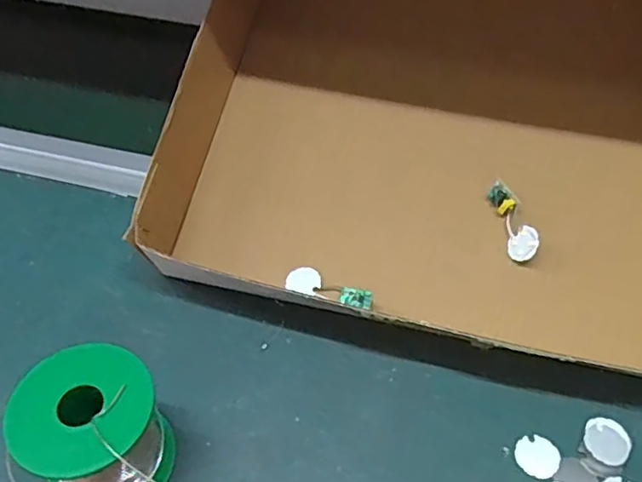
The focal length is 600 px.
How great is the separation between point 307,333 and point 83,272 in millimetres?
171

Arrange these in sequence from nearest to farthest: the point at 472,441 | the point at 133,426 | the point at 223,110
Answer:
the point at 133,426
the point at 472,441
the point at 223,110

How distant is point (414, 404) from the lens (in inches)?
14.72

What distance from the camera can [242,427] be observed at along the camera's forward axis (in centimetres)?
36.3

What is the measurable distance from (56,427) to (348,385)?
0.173 m

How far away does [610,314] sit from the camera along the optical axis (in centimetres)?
39.8

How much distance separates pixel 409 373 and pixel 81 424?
0.198 meters

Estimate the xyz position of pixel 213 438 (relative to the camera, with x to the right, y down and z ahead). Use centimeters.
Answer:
(-6.4, 11.7, 35.6)

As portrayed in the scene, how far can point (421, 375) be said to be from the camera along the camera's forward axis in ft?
1.268

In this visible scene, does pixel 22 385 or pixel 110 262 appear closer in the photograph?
pixel 22 385

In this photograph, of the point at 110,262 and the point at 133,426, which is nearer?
the point at 133,426

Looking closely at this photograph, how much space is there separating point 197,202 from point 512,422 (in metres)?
0.266

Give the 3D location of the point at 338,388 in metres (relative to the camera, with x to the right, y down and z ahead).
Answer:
(0.011, 0.094, 0.382)

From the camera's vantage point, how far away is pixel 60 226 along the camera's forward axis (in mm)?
458

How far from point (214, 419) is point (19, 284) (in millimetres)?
180

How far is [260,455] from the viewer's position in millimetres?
352

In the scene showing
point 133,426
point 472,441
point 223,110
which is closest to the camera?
point 133,426

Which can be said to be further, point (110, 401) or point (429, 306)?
point (429, 306)

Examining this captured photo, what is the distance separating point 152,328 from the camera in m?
0.411

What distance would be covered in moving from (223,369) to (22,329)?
141 millimetres

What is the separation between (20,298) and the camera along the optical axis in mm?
420

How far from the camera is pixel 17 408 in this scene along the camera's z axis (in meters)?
0.292

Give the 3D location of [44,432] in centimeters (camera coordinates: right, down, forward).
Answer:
(-13.1, 9.1, 28.5)
